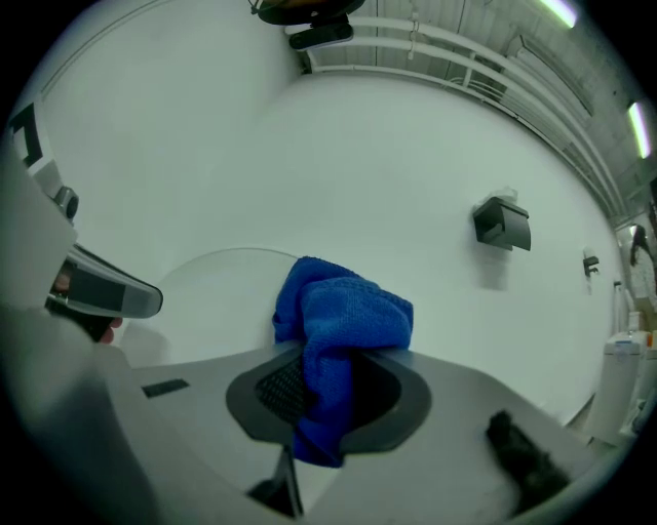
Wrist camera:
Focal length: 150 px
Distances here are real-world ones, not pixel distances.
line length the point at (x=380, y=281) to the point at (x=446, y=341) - 228 millimeters.
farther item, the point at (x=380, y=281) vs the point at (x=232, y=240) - The point at (x=232, y=240).
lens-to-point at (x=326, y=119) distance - 555 millimeters.
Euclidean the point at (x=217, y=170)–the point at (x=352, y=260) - 676 millimeters.
